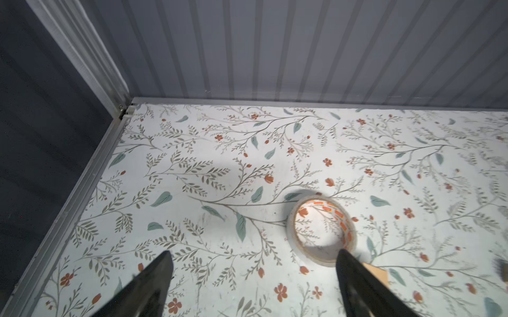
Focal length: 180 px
My fingers vs the tape roll: how far apart, left to right? Answer in centimetres.
10.1 cm to the right.
From the fingertips, how far forward (along the gripper axis) is the tape roll? Answer in centimetres.
13.4 cm.
how much left or right till im lined up with the flowered table cover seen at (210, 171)
Answer in centimetres.
7.3 cm to the left.
How far must you still advance to be level with the flowered table cover? Answer in centimetres.
21.0 cm.
